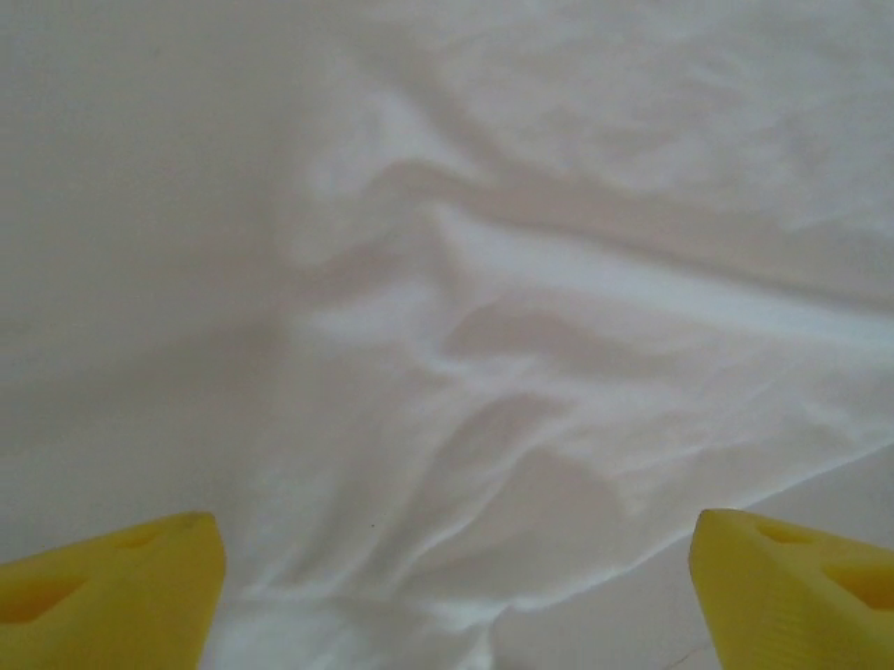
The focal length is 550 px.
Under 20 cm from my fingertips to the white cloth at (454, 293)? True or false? True
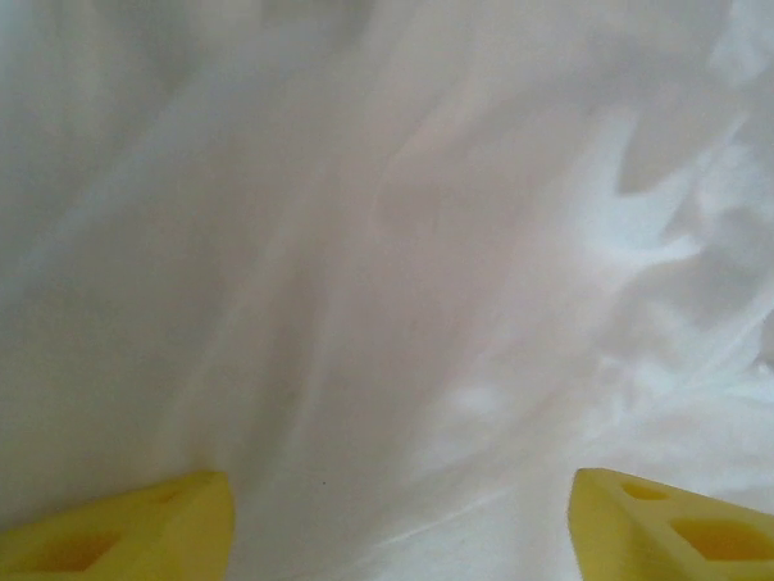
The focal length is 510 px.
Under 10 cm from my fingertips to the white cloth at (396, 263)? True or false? True
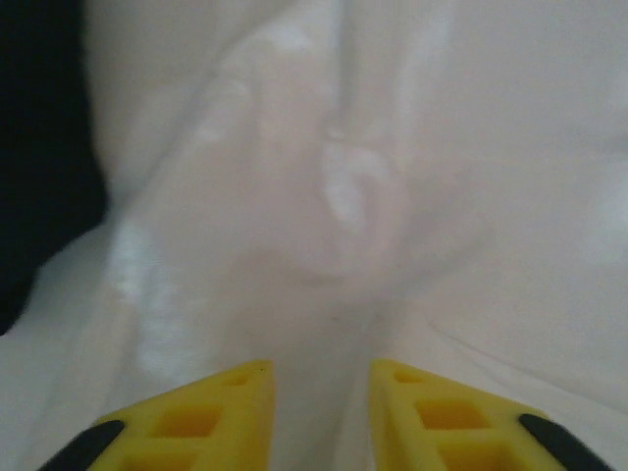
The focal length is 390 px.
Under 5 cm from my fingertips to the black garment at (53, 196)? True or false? False
